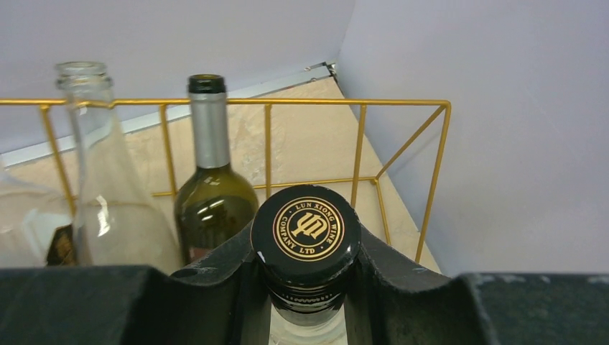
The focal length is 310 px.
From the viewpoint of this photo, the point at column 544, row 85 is 10 inches away.
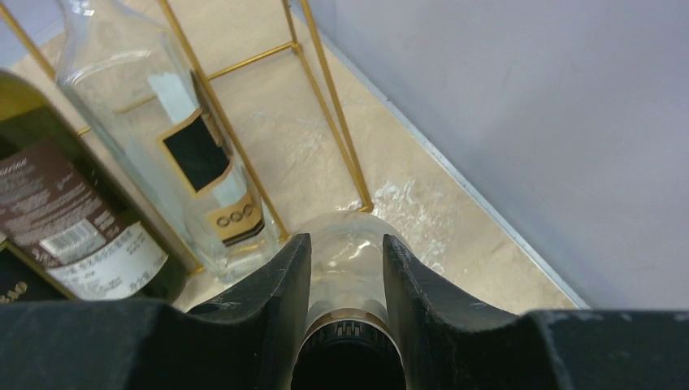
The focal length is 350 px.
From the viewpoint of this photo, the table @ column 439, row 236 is 14 inches away.
